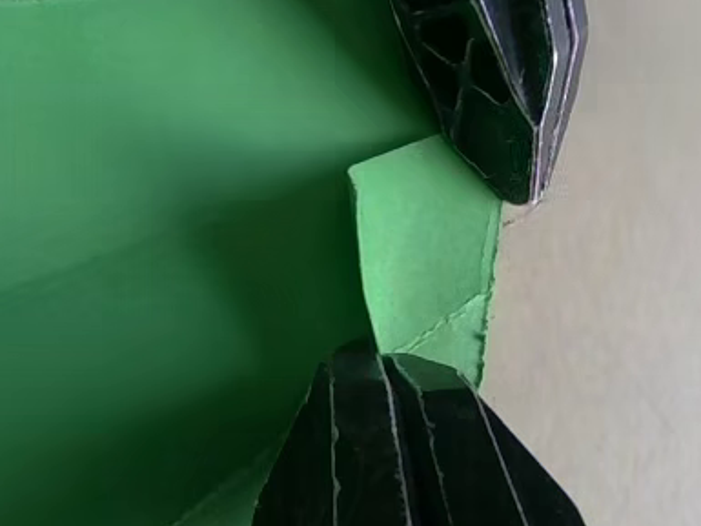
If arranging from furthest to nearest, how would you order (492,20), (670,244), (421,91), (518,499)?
(670,244)
(421,91)
(492,20)
(518,499)

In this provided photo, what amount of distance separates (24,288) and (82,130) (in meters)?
0.023

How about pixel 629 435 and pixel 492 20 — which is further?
pixel 629 435

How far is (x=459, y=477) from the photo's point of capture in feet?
0.222

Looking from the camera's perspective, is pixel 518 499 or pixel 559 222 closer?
pixel 518 499

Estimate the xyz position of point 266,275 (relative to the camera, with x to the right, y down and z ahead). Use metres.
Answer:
(-0.012, 0.002, 0.101)

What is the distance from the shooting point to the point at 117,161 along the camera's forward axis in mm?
94

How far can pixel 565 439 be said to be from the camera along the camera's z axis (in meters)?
0.124

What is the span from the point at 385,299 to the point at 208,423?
0.115 feet

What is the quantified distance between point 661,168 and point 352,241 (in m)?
0.093

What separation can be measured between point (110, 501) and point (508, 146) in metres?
0.083

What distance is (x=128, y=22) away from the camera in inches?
3.96

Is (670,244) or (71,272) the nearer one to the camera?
(71,272)

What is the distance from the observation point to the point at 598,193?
15.1 cm

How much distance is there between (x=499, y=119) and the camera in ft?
0.391

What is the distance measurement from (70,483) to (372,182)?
6.4 centimetres

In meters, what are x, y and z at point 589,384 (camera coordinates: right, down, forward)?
(0.044, 0.023, 0.131)

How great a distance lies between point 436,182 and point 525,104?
0.020 m

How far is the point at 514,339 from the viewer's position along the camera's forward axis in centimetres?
12.5

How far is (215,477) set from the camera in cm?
8.8

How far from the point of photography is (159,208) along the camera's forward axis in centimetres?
9.6

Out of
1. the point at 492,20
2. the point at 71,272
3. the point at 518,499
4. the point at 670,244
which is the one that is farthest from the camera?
the point at 670,244

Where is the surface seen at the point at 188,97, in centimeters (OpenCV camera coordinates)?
(-2.3, -2.4, 10.3)
